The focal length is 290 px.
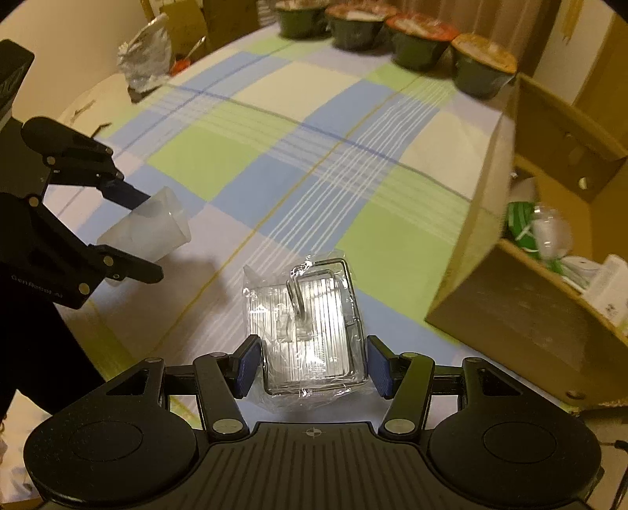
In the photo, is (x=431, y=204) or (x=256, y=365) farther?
(x=431, y=204)

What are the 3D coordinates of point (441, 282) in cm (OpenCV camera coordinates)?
(11.9, 1.0, 25.4)

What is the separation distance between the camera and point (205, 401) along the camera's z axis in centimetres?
6.5

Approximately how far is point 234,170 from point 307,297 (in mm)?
234

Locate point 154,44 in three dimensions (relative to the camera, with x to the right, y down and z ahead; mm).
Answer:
(-640, -923, 786)

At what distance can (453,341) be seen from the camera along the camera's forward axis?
8.98 inches

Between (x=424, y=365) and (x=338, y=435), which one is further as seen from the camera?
(x=424, y=365)

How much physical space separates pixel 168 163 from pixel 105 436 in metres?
0.363

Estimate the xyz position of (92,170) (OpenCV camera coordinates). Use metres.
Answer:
(-0.153, -0.071, 0.153)

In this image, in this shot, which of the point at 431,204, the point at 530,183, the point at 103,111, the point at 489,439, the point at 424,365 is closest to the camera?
the point at 489,439

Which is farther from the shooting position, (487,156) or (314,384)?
(487,156)

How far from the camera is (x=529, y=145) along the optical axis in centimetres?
32.3

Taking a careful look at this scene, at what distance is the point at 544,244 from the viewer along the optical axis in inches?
7.86

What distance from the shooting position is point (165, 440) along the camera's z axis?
48mm

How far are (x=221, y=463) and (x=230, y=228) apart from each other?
25.5 cm

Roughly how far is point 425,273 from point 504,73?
0.416 metres

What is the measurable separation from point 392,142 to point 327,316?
292mm

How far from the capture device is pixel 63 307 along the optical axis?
0.775ft

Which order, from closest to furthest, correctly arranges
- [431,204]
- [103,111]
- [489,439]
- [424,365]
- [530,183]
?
1. [489,439]
2. [424,365]
3. [530,183]
4. [431,204]
5. [103,111]

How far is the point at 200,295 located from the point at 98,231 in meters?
0.174

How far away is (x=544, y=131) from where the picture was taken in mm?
287

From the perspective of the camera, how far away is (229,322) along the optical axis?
0.775 ft

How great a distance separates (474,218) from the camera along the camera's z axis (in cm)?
23.1
